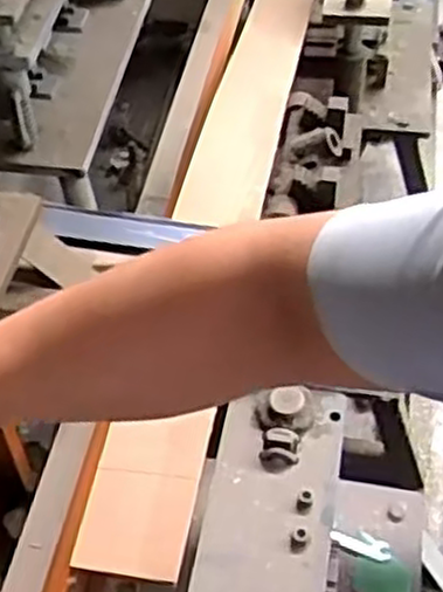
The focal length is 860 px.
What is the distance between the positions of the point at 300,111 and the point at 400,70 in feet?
1.760

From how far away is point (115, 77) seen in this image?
1.087 metres

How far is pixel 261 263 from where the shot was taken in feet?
1.425

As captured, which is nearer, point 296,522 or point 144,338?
point 144,338

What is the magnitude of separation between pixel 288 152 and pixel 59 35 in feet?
1.078

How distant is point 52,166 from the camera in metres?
0.972

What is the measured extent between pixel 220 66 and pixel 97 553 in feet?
2.401

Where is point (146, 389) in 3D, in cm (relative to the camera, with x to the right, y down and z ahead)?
(-4.2, 5.2, 47.6)

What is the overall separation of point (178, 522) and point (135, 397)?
26.5cm

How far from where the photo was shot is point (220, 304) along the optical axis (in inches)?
17.41

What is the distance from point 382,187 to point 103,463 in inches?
70.34

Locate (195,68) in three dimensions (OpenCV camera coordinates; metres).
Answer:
(-0.036, -0.312, 1.172)

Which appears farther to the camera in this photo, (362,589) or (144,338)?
(362,589)

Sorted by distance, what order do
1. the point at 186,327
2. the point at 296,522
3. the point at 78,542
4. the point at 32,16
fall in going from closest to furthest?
1. the point at 186,327
2. the point at 78,542
3. the point at 296,522
4. the point at 32,16

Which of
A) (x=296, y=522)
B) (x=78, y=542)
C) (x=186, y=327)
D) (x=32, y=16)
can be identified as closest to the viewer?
(x=186, y=327)

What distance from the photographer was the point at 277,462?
856 millimetres

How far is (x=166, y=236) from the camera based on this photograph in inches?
35.82

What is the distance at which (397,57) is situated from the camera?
5.216ft

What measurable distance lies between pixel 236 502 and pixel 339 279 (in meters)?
0.486

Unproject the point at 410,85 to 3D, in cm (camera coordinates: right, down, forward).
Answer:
(33.9, -37.8, 156.0)

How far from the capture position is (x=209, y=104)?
3.683 ft

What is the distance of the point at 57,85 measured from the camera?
1028 millimetres

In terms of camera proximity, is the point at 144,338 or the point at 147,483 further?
the point at 147,483
